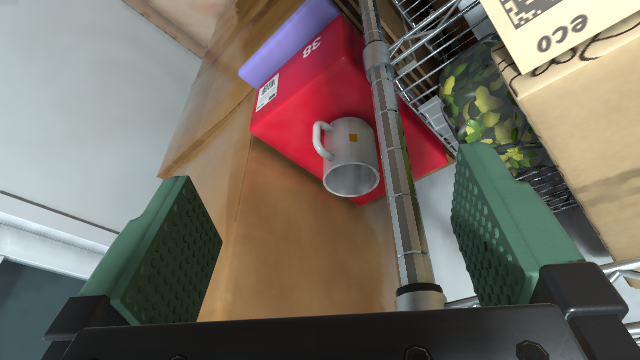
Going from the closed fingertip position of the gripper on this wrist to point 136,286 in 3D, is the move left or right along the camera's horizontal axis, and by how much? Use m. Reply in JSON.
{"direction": "left", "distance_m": 0.051}

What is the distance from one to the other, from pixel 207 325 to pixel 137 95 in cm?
120.4

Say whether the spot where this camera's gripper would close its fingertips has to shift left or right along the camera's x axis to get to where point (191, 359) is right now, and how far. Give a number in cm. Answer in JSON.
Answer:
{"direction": "left", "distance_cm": 2.6}

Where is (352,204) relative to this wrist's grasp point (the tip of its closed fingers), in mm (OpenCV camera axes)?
(66, 43, 579)

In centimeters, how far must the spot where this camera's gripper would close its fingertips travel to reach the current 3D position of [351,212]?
56.9

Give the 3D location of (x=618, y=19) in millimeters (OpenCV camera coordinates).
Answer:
(158, -85, 181)

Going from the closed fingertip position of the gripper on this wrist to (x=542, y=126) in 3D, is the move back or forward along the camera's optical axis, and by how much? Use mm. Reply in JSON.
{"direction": "forward", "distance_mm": 92}

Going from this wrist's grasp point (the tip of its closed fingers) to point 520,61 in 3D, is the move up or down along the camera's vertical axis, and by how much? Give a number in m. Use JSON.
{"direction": "up", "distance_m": 0.079}

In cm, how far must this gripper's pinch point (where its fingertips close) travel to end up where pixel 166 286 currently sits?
6.1

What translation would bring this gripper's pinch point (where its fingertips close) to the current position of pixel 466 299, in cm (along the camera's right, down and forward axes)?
(8.8, 6.6, 8.0)

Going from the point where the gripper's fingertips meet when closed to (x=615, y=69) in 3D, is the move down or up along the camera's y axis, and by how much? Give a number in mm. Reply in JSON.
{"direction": "up", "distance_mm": 68}

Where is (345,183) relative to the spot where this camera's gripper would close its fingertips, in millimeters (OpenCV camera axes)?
(37, -2, 394)

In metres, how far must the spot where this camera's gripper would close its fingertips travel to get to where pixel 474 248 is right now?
0.054

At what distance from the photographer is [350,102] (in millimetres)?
494

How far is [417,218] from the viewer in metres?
0.262

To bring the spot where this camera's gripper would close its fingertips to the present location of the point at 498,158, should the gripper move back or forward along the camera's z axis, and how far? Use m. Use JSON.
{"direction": "back", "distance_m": 0.027}

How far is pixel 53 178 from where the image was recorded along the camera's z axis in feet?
2.670

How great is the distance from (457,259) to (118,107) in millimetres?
1025

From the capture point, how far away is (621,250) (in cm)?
36.2

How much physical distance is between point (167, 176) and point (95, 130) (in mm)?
312
